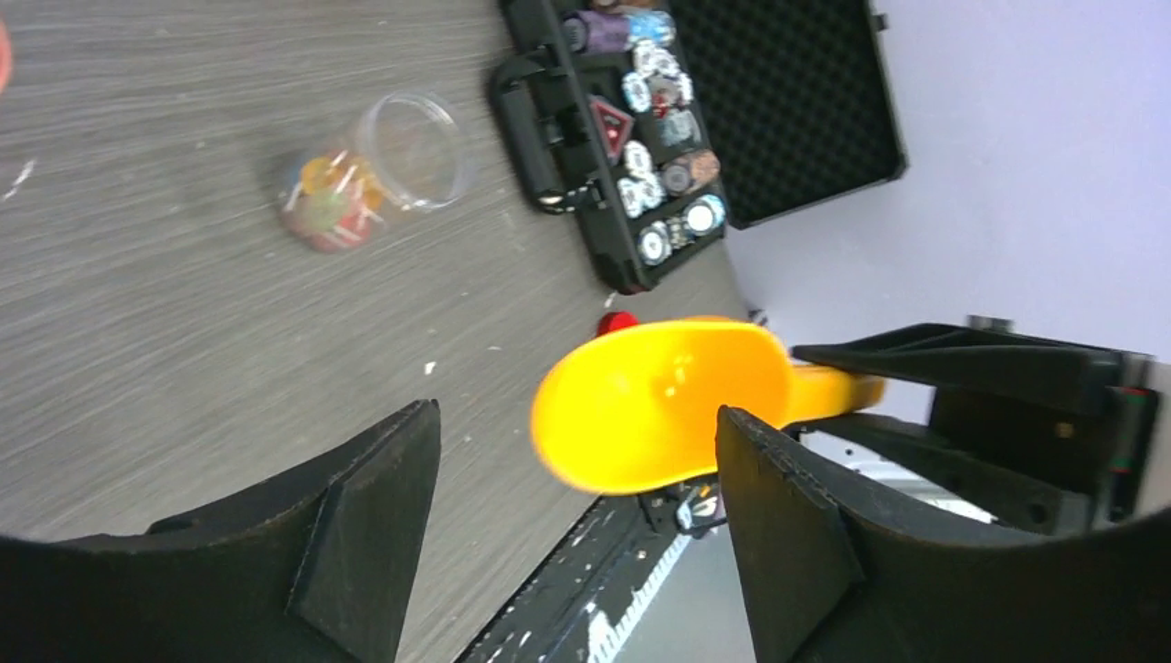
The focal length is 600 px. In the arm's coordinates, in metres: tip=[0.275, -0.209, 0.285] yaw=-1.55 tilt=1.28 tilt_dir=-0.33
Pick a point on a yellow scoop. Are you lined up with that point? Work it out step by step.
Yellow scoop: at (631, 394)
Where the gripper would land if lowered straight down: (207, 448)
Error right in the picture ≈ 0.062 m
Error up in the picture ≈ 0.014 m
Picture right, in the arm's axes = (cos(yaw), sin(yaw)) = (cos(-1.55), sin(-1.55)) = (0.021, -1.000)
Picture up, in the arm's axes = (-sin(yaw), cos(yaw)) = (1.000, 0.021)
Move = error right × picture right + error up × picture up = 0.062 × (0.021, -1.000) + 0.014 × (1.000, 0.021) = (0.015, -0.062) m
New position = tip + move = (0.275, -0.209) + (0.015, -0.062) = (0.290, -0.271) m
Length of the move = √(0.015² + (-0.062)²) = 0.064 m
Lined up (within 0.02 m)? 0.064 ≥ 0.02, so no
